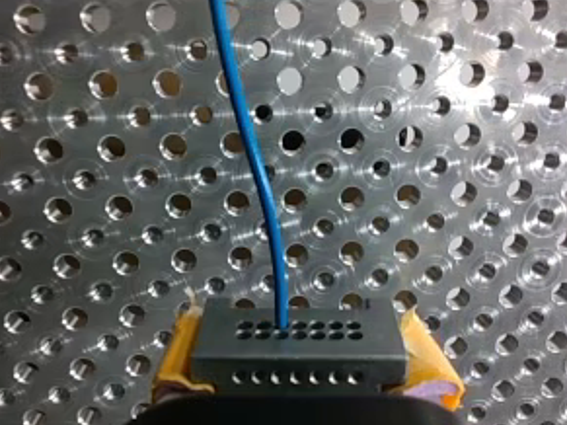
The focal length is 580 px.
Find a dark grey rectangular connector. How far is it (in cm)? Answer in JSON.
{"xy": [338, 351], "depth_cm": 11.9}
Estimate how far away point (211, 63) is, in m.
0.19
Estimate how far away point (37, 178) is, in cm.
19.6
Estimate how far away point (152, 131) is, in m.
0.19
